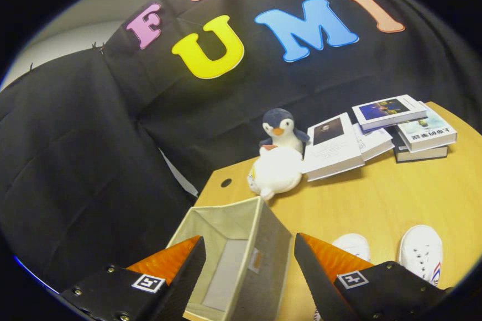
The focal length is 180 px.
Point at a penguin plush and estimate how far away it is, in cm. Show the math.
Pixel: (289, 137)
Edges: (262, 126), (305, 133)
Apparent size = √((305 - 262)² + (133 - 126)²) = 44 px
True size ≈ 14.2 cm
Distance = focal length · true size / apparent size = 180 · 14.2 / 44 = 58.1 cm
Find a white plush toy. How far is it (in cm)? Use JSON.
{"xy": [277, 169], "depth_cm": 48.8}
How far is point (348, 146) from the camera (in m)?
0.412
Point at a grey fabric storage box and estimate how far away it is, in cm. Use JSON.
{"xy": [237, 293], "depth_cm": 17.3}
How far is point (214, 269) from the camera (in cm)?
41.1
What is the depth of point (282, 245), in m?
0.329
